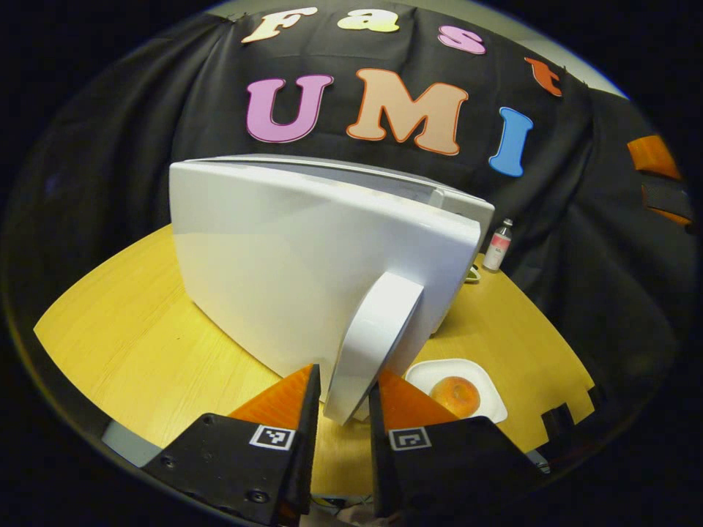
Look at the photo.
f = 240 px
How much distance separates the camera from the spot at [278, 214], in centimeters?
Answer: 12.8 centimeters
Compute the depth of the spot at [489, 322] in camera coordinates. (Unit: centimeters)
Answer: 40.5 centimeters
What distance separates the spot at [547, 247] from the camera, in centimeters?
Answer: 68.8 centimeters
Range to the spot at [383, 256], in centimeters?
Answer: 10.6 centimeters
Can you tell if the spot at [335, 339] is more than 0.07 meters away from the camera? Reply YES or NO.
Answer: YES
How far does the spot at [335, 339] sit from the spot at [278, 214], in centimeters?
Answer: 9.6 centimeters
